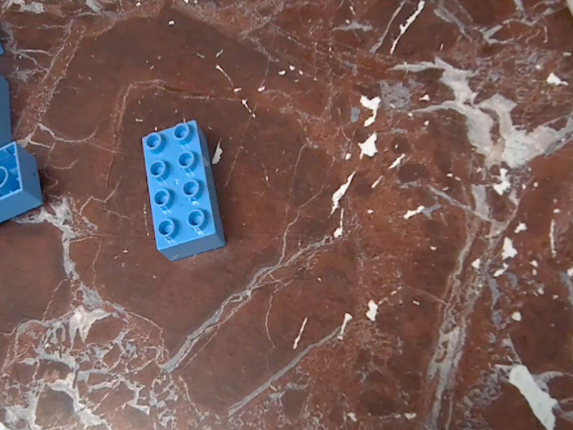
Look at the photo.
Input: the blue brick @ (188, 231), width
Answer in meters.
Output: 0.034 meters
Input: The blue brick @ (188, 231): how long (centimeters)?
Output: 6.5 centimeters
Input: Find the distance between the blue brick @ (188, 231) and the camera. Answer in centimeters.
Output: 24.6 centimeters
